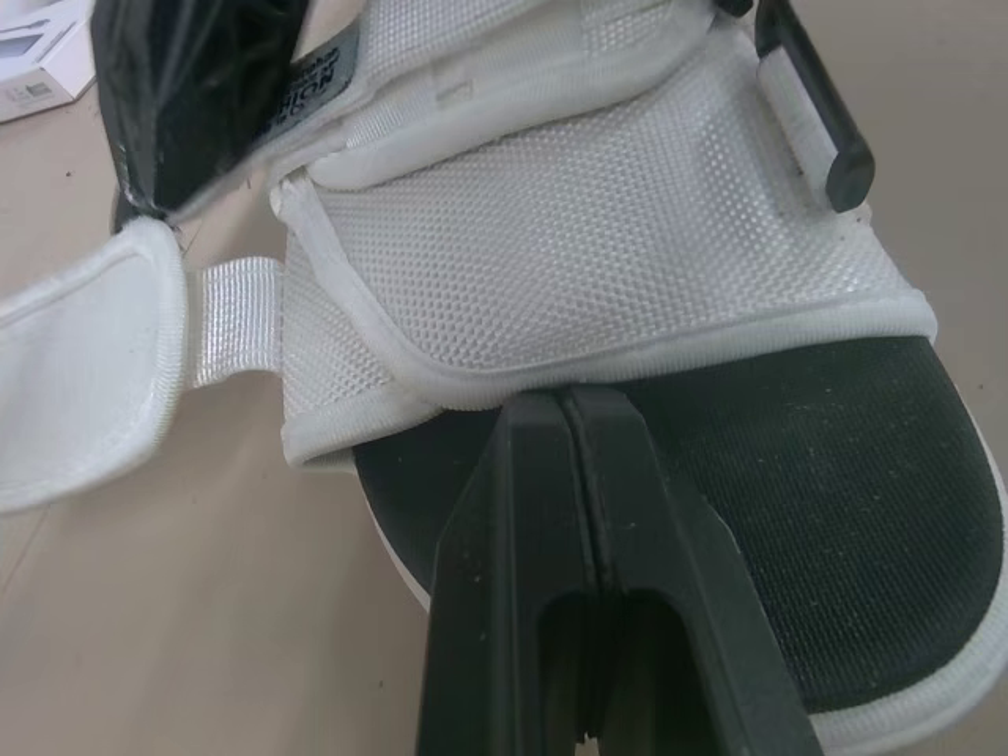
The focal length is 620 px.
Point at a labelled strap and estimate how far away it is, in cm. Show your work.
Pixel: (237, 298)
Opposite edges: (233, 374), (235, 261)
Apparent size = sqrt((235 - 233)^2 + (374 - 261)^2) = 113 px
True size ≈ 2.6 cm
Depth = focal length * true size / apparent size = 620 * 2.6 / 113 = 14.3 cm
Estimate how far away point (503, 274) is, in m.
0.10
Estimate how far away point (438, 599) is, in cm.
5.9
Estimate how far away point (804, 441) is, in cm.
8.6
